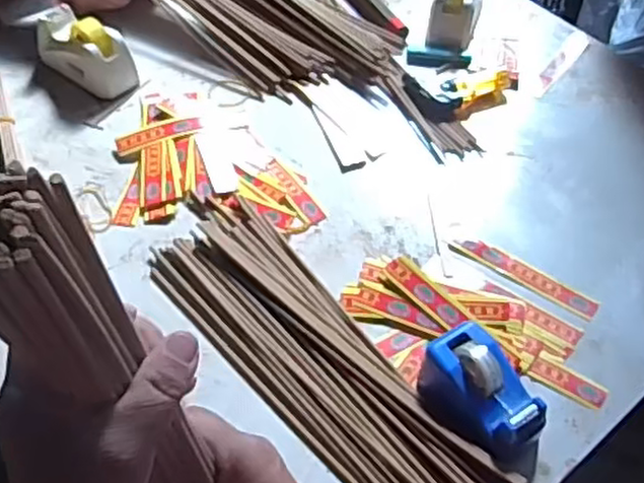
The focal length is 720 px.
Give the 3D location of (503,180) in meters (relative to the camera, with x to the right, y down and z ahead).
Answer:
(0.187, -0.063, 0.734)

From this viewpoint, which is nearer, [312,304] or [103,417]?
[103,417]

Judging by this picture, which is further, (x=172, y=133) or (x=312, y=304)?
(x=172, y=133)

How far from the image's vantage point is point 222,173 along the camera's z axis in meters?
0.72

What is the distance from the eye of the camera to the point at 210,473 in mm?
384

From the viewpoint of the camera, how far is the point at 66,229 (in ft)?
0.79

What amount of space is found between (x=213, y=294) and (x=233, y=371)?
7.8 centimetres

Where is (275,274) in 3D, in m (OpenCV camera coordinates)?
(-0.041, 0.029, 0.644)

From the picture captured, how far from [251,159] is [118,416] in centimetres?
47.9

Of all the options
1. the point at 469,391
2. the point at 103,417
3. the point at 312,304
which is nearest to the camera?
the point at 103,417

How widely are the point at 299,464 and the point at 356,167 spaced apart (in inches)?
12.52

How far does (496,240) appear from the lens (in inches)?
26.91

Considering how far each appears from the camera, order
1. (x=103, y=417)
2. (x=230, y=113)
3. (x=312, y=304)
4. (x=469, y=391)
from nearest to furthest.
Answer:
(x=103, y=417) < (x=469, y=391) < (x=312, y=304) < (x=230, y=113)

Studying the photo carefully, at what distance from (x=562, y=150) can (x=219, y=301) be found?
400 millimetres

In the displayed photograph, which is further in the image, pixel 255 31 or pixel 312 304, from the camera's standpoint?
pixel 255 31

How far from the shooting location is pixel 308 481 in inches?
21.11

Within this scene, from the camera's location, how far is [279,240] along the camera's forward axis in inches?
26.28

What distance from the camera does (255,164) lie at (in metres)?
0.73

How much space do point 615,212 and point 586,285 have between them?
0.342 ft

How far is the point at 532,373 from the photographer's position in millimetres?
589

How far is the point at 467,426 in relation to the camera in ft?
1.75

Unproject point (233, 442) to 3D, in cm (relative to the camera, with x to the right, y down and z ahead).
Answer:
(-4.7, 10.8, 38.8)

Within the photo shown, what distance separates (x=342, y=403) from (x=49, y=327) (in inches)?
14.04
